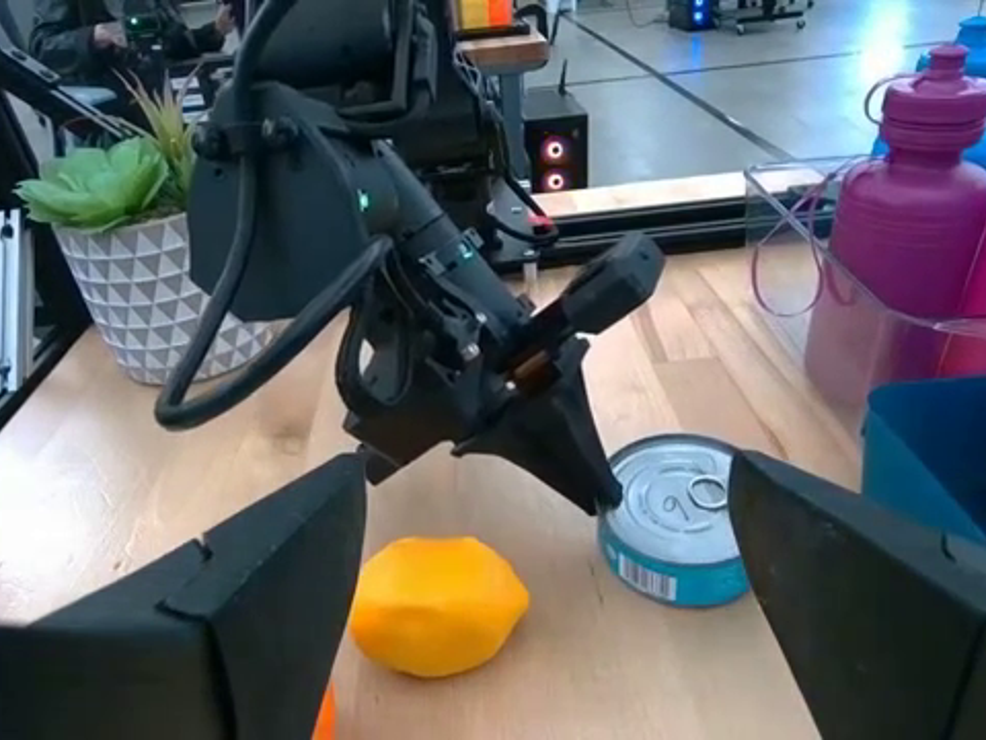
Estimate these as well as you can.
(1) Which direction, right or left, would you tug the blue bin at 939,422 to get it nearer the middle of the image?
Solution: left
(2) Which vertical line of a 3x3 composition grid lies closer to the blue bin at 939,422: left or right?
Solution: right
